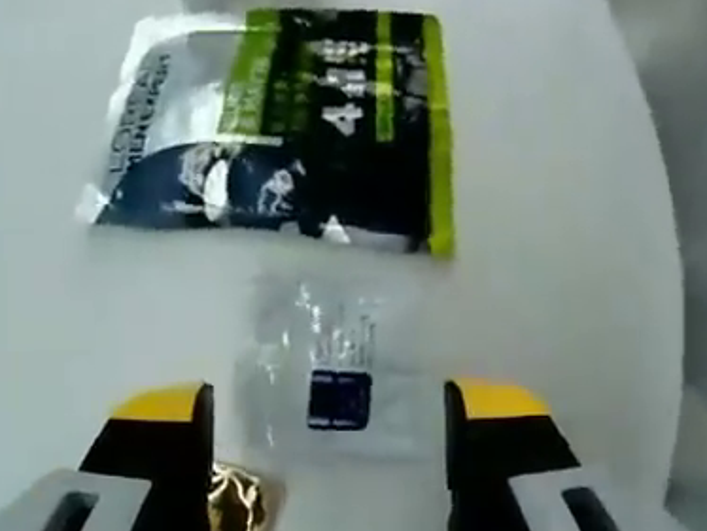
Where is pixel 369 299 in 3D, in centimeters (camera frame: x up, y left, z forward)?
(-1.2, -0.6, 14.5)

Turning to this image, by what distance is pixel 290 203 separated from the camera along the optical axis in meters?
0.148

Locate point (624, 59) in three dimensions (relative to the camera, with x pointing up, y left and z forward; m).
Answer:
(0.112, -0.164, 0.172)

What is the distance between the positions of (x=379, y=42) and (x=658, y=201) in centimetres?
16.1

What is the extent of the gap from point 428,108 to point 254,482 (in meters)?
0.165

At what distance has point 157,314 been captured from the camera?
0.142 m

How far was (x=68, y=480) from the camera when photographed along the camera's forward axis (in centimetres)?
5.6

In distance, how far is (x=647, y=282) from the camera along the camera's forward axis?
0.151m

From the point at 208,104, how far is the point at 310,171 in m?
0.055

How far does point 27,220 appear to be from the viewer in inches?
5.75

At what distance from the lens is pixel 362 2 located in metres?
0.170

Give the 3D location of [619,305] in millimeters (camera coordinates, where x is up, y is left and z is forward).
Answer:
(-21, -117, 149)

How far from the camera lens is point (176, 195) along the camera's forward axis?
0.481ft

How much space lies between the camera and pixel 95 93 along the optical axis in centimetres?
15.8

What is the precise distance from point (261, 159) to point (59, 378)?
131 millimetres

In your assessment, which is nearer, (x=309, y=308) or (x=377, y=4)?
(x=309, y=308)

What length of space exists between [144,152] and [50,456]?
14.8 centimetres

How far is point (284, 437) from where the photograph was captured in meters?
0.136

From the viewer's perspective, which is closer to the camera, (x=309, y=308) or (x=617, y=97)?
(x=309, y=308)

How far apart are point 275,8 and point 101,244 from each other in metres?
0.140

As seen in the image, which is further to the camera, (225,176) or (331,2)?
(331,2)
